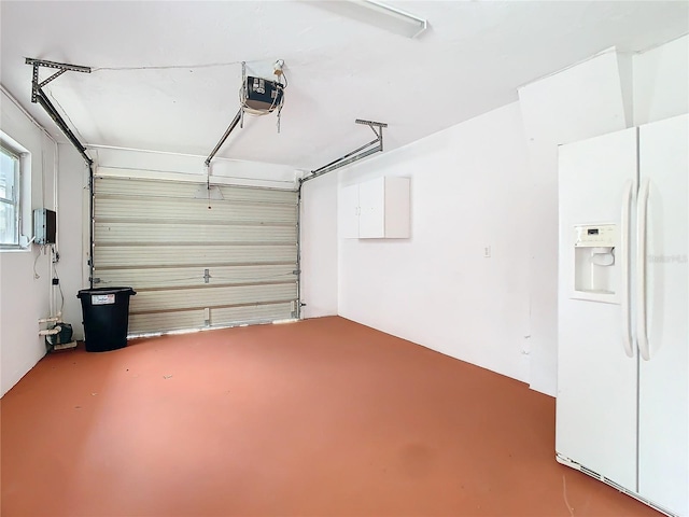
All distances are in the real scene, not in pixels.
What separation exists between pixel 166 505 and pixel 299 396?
54.1 inches

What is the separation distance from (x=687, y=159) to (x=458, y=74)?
168 cm

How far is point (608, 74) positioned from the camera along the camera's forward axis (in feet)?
7.89

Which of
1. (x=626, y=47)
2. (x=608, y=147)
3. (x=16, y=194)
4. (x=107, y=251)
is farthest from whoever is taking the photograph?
(x=107, y=251)

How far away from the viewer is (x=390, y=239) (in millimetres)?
5133

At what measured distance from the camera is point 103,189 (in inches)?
193

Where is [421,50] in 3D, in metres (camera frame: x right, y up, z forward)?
(0.53, 1.45, 2.38)

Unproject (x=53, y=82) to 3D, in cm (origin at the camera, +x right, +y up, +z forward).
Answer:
(-244, 148, 288)

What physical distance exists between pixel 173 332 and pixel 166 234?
151 centimetres

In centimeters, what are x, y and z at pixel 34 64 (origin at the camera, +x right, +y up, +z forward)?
(-227, 142, 252)

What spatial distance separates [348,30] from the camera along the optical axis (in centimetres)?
217

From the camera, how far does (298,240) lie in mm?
6281

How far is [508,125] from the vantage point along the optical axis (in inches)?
131

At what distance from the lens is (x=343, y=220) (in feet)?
19.1

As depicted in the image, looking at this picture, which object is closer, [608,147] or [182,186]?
[608,147]

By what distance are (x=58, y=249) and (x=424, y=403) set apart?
196 inches

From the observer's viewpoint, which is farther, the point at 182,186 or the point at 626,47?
the point at 182,186

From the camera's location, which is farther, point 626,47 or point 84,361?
point 84,361

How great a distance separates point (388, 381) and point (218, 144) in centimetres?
370

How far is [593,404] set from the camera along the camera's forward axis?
1.88 meters

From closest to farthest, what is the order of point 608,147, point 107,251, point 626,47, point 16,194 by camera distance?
point 608,147 → point 626,47 → point 16,194 → point 107,251

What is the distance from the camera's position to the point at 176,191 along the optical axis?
5.34 metres

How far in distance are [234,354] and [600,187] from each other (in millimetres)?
3900
